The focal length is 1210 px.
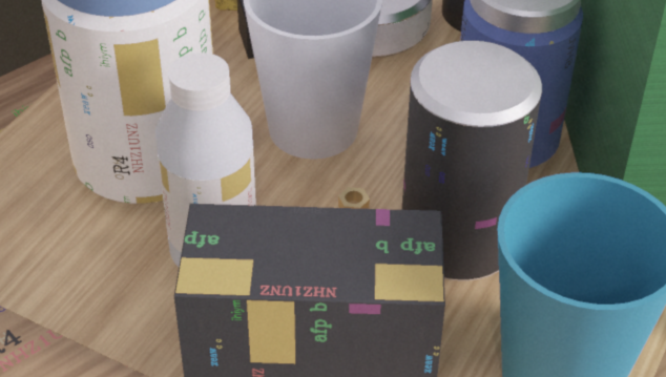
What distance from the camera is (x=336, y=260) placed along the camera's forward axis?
0.58m

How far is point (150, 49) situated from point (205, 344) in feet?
0.52

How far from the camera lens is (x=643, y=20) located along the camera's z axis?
59.4 cm

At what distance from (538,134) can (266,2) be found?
0.18 m

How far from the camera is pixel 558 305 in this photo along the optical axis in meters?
0.53

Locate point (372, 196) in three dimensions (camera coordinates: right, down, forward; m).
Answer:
(0.023, 0.005, 0.717)

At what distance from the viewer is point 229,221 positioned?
59.6 cm

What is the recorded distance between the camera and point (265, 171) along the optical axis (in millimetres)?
732

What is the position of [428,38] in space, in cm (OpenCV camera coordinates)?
(6.5, -10.3, 82.8)

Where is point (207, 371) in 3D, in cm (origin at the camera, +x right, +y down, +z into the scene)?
(-6.2, 9.1, 60.1)

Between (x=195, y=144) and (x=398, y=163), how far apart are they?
171 mm

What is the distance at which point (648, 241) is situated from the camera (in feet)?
1.90

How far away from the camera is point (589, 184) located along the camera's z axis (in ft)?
1.91

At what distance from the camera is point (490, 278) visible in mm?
672

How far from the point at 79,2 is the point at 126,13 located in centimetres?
2.4

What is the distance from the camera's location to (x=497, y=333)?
644 millimetres
